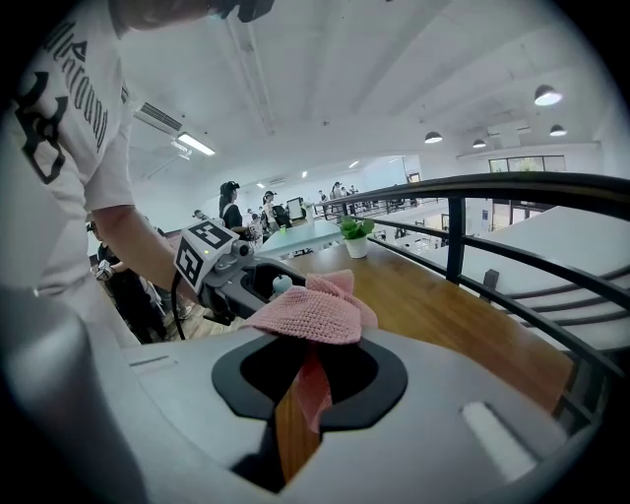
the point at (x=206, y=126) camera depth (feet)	7.4
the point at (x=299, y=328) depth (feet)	0.3
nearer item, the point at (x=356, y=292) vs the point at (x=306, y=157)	point at (x=356, y=292)
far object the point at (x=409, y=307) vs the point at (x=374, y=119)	point at (x=374, y=119)
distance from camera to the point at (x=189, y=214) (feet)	11.0
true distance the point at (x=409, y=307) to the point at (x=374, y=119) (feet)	17.6
